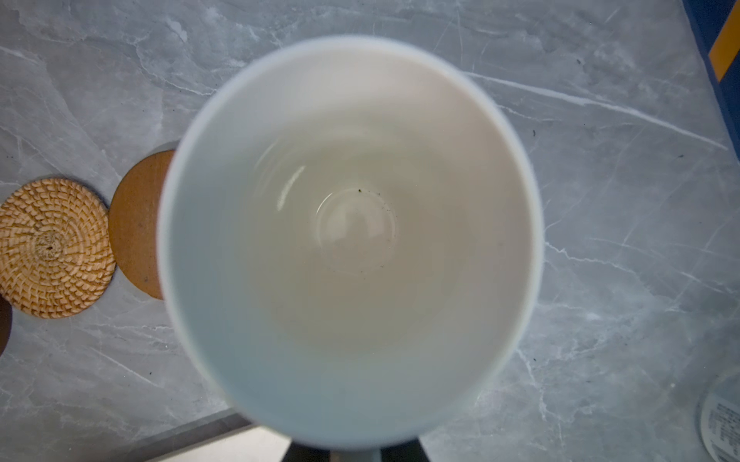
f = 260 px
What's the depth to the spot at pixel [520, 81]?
Along the camera's viewing axis, the spot at pixel [520, 81] is 204 millimetres out.
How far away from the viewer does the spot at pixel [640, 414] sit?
Relative to the camera, the spot at pixel [640, 414] sits at a depth of 199 millimetres.
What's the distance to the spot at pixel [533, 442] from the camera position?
From the viewpoint of this photo, the spot at pixel [533, 442] is 202 millimetres away.
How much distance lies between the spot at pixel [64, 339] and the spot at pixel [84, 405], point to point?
Taking depth into account, the spot at pixel [64, 339] and the spot at pixel [84, 405] are 54 millimetres apart.
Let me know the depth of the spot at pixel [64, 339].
The depth of the spot at pixel [64, 339] is 217 millimetres.
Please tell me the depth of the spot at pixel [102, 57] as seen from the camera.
The z-distance from the camera to the spot at pixel [102, 57] is 218 millimetres.
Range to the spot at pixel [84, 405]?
The camera sees the spot at pixel [84, 405] at a depth of 216 millimetres.
